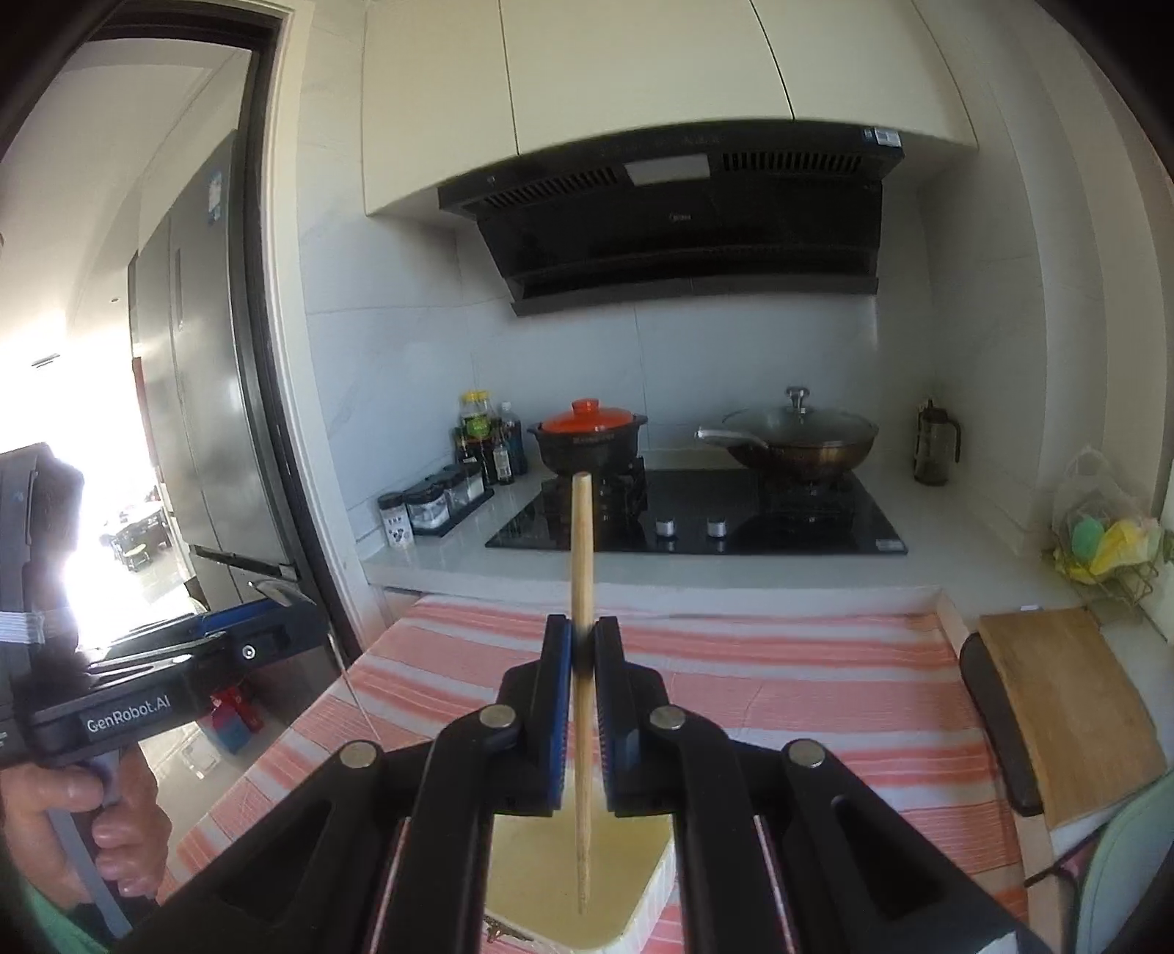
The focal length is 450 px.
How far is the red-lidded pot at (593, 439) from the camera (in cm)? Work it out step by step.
True span ≈ 20.3 cm
Opposite edges: (537, 438), (638, 434)
Span in pixels = √((638 - 537)² + (438 - 434)²) = 101 px
Distance from the camera = focal length × true span / span in pixels = 450 × 20.3 / 101 = 90.4 cm
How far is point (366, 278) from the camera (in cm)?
79.7
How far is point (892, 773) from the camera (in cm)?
31.2
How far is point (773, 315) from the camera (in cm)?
94.0
